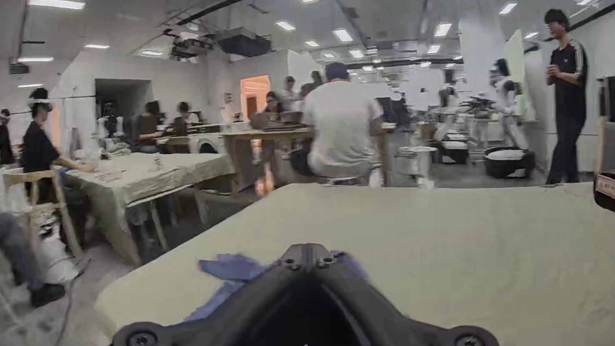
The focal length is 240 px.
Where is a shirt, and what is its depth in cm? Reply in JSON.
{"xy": [341, 110], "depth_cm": 150.6}
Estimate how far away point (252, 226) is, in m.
0.86
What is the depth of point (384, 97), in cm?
775.0
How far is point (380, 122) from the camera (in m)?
1.62
